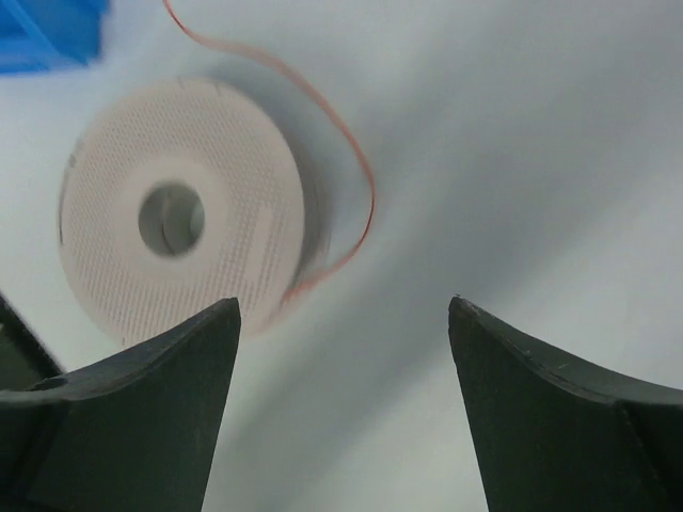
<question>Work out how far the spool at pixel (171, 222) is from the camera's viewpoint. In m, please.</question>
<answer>0.318</answer>
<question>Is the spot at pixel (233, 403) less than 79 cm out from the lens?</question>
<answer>Yes</answer>
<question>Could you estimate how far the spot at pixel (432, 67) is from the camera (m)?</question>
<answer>0.320</answer>
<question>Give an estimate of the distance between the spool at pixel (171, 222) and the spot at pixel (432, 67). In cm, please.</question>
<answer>23.3</answer>
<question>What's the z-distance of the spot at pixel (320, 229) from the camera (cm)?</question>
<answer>33.8</answer>
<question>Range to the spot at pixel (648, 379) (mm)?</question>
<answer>285</answer>
